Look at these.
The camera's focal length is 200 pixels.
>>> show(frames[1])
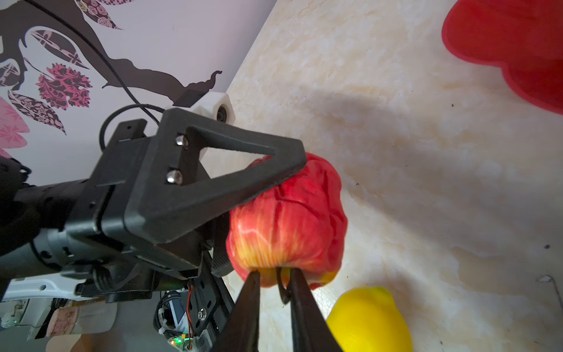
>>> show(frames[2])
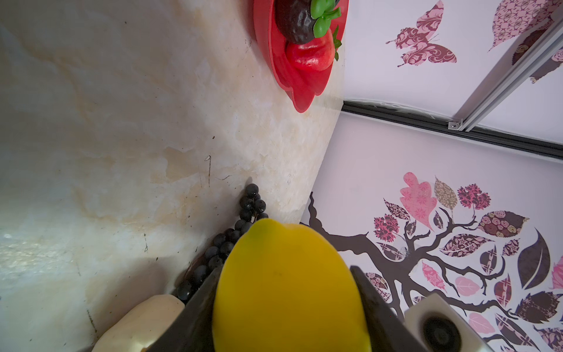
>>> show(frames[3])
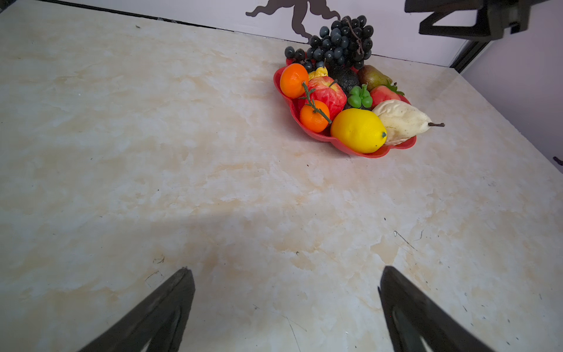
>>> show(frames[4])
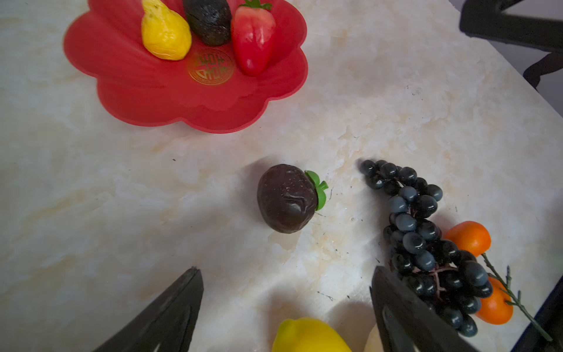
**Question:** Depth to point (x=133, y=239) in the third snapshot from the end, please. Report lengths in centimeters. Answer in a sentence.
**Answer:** Along the camera's viewing axis, point (x=133, y=239) in the third snapshot from the end is 15.6 centimetres out.

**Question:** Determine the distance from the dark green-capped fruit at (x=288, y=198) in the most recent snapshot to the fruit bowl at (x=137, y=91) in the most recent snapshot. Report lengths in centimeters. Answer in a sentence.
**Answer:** In the real scene, the dark green-capped fruit at (x=288, y=198) in the most recent snapshot and the fruit bowl at (x=137, y=91) in the most recent snapshot are separated by 19.3 centimetres, point to point.

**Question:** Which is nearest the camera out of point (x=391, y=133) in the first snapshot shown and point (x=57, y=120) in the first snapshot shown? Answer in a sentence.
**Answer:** Comparing how far point (x=391, y=133) in the first snapshot shown and point (x=57, y=120) in the first snapshot shown are from the camera, the nearer is point (x=391, y=133) in the first snapshot shown.

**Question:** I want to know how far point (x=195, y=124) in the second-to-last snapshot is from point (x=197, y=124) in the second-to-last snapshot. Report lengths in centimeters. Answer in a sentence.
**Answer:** The direct distance between point (x=195, y=124) in the second-to-last snapshot and point (x=197, y=124) in the second-to-last snapshot works out to 0.3 centimetres.

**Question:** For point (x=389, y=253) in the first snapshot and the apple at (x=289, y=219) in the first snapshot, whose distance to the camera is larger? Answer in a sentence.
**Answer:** Out of point (x=389, y=253) in the first snapshot and the apple at (x=289, y=219) in the first snapshot, the one further from the camera is point (x=389, y=253) in the first snapshot.

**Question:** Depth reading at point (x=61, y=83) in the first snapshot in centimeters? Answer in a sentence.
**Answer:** The z-distance from the camera to point (x=61, y=83) in the first snapshot is 41.1 centimetres.

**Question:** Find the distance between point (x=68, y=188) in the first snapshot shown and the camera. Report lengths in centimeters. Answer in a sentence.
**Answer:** From the lens, point (x=68, y=188) in the first snapshot shown is about 12.2 centimetres away.

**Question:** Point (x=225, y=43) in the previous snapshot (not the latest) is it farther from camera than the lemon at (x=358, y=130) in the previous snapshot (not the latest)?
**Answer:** Yes

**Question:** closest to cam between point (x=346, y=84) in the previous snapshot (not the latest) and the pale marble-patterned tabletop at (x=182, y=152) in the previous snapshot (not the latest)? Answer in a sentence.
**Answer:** Point (x=346, y=84) in the previous snapshot (not the latest) and the pale marble-patterned tabletop at (x=182, y=152) in the previous snapshot (not the latest) differ in depth, and the closer of them is the pale marble-patterned tabletop at (x=182, y=152) in the previous snapshot (not the latest).

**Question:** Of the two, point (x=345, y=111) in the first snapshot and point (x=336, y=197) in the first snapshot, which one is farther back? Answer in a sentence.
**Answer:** Of the two, point (x=345, y=111) in the first snapshot and point (x=336, y=197) in the first snapshot, the farther is point (x=345, y=111) in the first snapshot.

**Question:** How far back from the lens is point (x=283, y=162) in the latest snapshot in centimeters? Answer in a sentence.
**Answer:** The range from the camera to point (x=283, y=162) in the latest snapshot is 24.1 centimetres.

